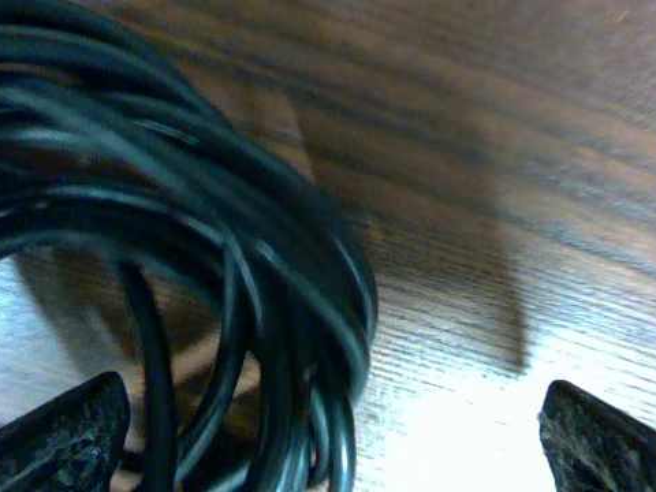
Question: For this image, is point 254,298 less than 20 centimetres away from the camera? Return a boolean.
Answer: true

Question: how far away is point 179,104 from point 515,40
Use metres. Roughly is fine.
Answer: Straight line: 0.07 metres.

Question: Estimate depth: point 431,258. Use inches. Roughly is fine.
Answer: 4 inches or so.

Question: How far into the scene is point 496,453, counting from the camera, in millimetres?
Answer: Its depth is about 112 millimetres.

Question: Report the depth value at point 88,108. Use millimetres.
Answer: Roughly 81 millimetres from the viewpoint.

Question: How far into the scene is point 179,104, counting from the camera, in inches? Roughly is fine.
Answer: I'd say 3 inches.

